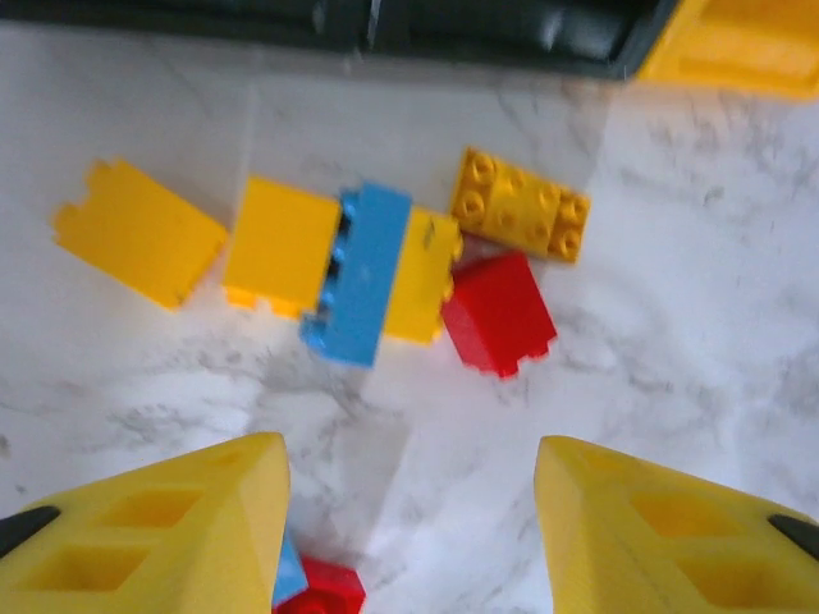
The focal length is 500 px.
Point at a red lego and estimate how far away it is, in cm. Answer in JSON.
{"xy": [495, 316], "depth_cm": 19.1}
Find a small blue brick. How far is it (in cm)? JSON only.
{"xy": [346, 326], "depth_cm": 17.3}
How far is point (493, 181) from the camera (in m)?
0.203
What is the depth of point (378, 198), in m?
0.176
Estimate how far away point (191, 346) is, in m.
0.185
